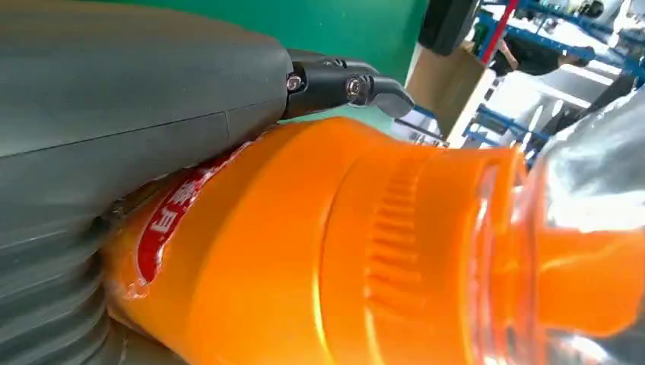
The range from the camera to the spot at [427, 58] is 95 cm.
